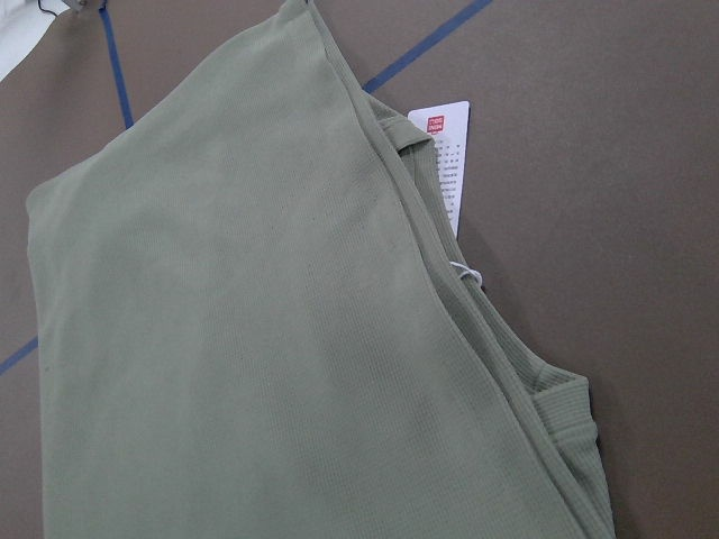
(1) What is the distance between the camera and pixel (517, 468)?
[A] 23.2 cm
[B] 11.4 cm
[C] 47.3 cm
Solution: [A]
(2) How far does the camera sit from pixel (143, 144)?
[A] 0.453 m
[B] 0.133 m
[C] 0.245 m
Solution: [A]
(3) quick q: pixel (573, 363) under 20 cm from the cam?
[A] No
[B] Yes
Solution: [A]
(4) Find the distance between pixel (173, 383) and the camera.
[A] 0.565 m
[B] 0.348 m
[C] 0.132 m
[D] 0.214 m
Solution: [B]
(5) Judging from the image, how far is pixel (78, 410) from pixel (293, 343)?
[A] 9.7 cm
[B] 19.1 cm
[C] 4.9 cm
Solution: [B]
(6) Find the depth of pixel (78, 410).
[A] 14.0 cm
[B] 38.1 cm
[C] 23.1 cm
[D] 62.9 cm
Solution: [B]
